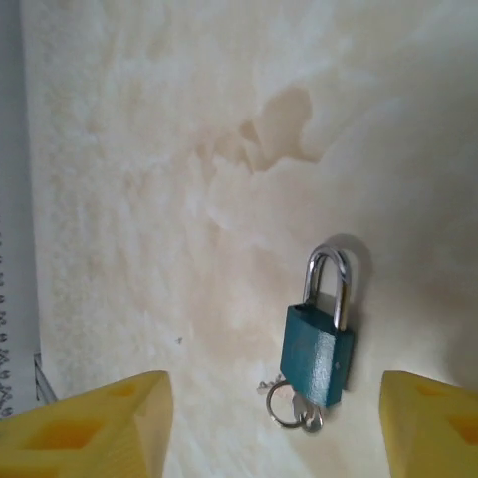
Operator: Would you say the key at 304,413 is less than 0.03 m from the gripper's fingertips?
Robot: nope
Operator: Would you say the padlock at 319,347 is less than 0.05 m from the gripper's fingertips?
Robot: yep
